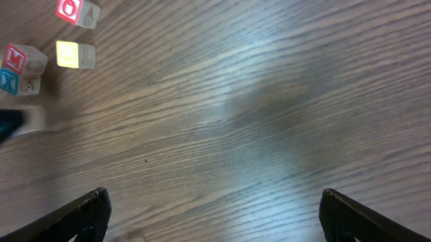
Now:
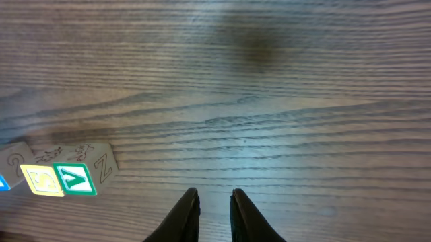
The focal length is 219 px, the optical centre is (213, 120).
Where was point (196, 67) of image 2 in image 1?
[172, 188]
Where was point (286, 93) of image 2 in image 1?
[214, 190]
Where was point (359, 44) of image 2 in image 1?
[232, 162]
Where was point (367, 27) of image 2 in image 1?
[232, 156]
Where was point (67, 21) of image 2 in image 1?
[114, 183]
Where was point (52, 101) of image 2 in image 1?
[113, 220]
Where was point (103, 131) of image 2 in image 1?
[139, 230]
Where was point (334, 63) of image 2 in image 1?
[227, 172]
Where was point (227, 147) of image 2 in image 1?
[200, 222]
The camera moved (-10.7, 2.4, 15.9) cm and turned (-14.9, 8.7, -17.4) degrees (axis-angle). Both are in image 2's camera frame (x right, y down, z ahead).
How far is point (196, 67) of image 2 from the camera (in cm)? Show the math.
Same point in image 1: (172, 188)
Lens distortion: small
With the camera's turn undone = (172, 188) rotated by (14.9, -8.7, 17.4) degrees = (129, 111)
Disparity in x = 129 - 196 = -67 px
Pixels from centre = 129 - 213 = -84 px
Depth = (focal length × move right - pixels from centre × move ahead) / disparity = (219 × (-10.7) - (-84) × 15.9) / (-67) = (-2343.3 - (-1335.6)) / (-67) = -1007.7 / (-67) = 15.0 cm
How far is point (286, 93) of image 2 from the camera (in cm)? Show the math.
Same point in image 1: (214, 190)
Lens distortion: small
With the camera's turn undone = (214, 190) rotated by (14.9, -8.7, 17.4) degrees = (170, 124)
Disparity in x = 170 - 286 = -116 px
Pixels from centre = 170 - 213 = -43 px
Depth = (focal length × move right - pixels from centre × move ahead) / disparity = (219 × (-10.7) - (-43) × 15.9) / (-116) = (-2343.3 - (-683.7)) / (-116) = -1659.6 / (-116) = 14.3 cm
